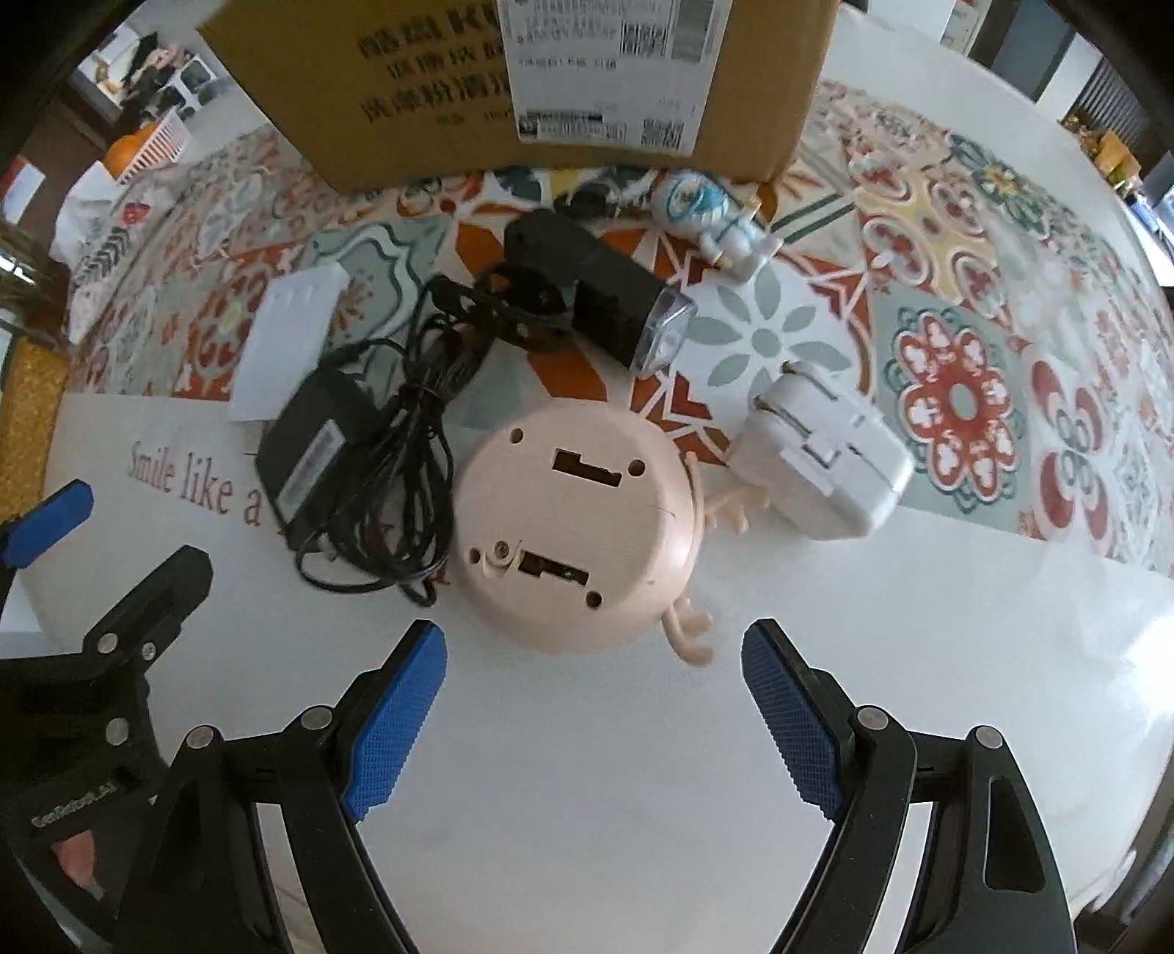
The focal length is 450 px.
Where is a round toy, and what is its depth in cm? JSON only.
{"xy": [580, 529], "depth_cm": 11.0}
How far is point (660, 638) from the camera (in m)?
0.14
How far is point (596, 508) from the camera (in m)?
0.11
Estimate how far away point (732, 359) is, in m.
0.15
